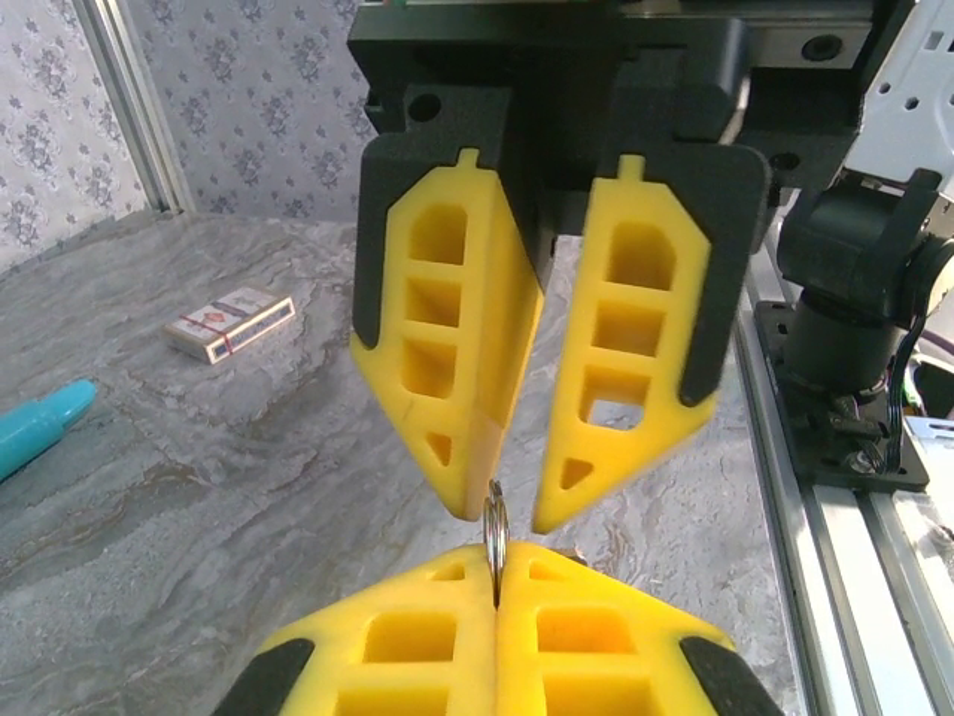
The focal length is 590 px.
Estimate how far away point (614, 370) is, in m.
0.095
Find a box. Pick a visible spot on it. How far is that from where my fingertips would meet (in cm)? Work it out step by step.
Where the fingertips would meet: at (492, 579), depth ~ 9.3 cm
Box: at (224, 327), depth ~ 46.7 cm
Ahead = object depth - fingertip depth = 46.7 - 9.3 = 37.4 cm
Right of the fingertips ~ -21.0 cm
Down from the fingertips ~ -6.0 cm
Straight-line distance = sqrt(ahead**2 + right**2 + down**2) = sqrt(37.4**2 + (-21.0)**2 + (-6.0)**2) = 43.3 cm
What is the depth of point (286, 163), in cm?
75.9
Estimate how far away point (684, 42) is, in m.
0.092
